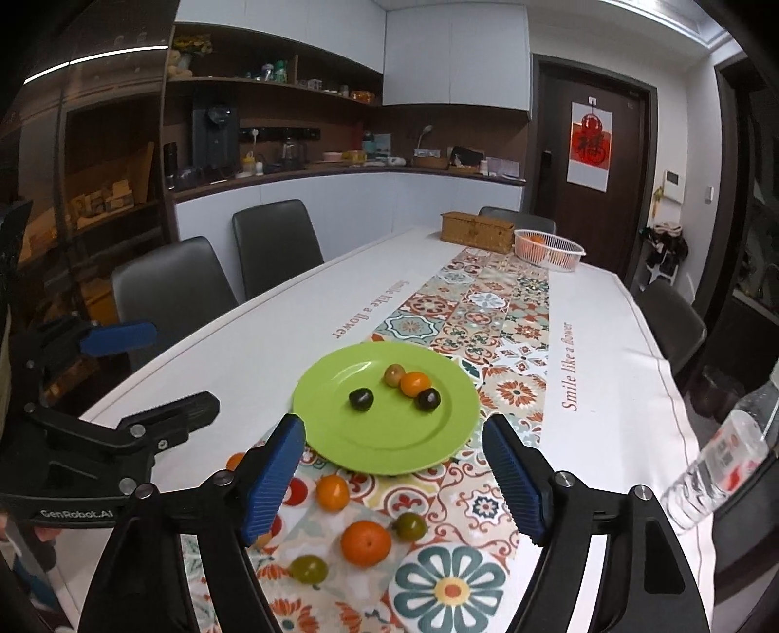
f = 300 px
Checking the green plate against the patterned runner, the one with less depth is the green plate.
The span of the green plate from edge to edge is 210 mm.
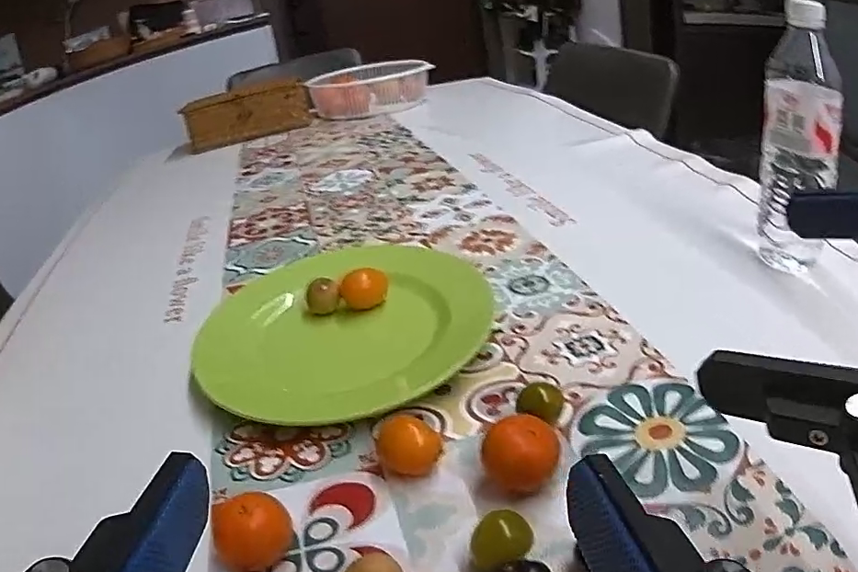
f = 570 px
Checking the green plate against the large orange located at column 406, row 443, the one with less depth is the large orange.
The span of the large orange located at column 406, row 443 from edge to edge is 34 mm.
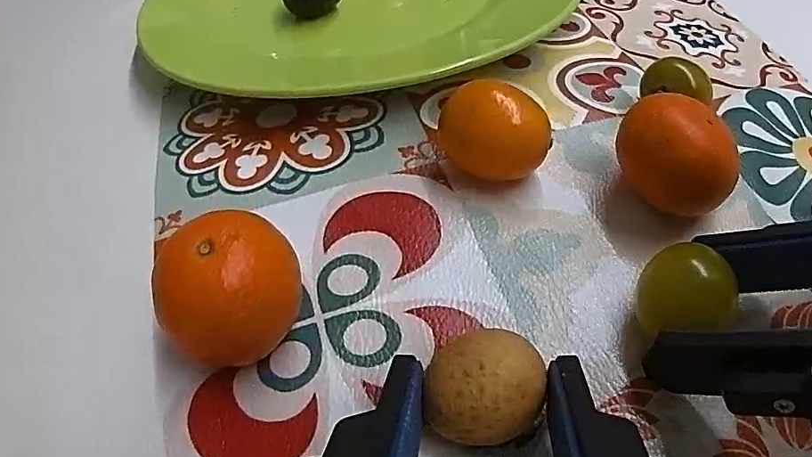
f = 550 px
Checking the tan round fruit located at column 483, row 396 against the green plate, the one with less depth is the tan round fruit.
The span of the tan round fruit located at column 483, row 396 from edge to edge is 25 mm.
